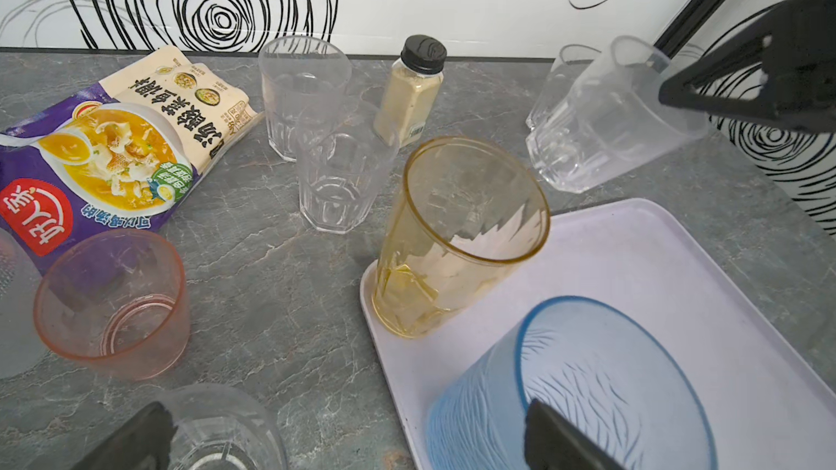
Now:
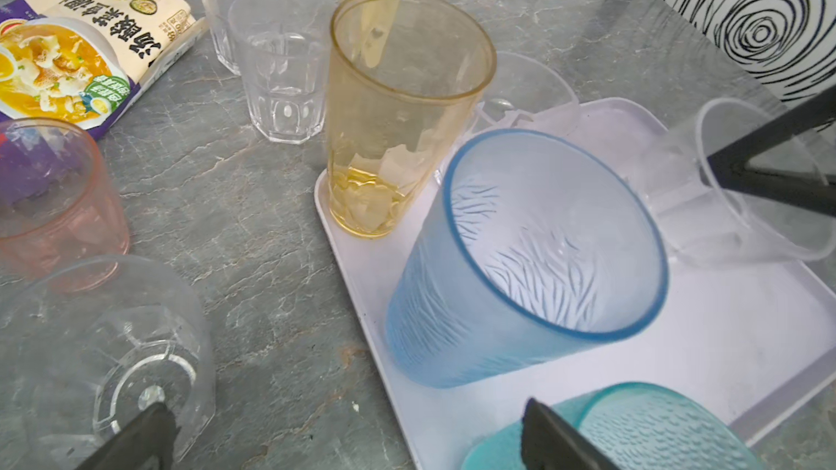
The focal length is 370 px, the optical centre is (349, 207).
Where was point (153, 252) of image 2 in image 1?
[210, 342]
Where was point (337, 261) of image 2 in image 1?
[380, 361]
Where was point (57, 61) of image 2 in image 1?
[128, 147]
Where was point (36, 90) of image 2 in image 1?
[108, 174]
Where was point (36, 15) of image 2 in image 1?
[109, 98]
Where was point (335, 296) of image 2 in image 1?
[378, 397]
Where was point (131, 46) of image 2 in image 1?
[195, 135]
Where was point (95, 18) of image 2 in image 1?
[164, 106]
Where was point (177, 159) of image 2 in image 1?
[231, 246]
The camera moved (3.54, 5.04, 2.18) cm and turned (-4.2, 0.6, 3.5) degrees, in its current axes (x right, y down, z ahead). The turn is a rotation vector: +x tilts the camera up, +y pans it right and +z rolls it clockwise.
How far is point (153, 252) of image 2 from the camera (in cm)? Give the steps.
Match in image 1: (210, 342)
Lens distortion: small, but non-square pixels can throw off triangulation
Depth ≈ 25.4 cm
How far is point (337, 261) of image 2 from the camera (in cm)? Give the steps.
Match in image 1: (380, 361)
Lens distortion: small, but non-square pixels can throw off triangulation
Depth ≈ 26.8 cm
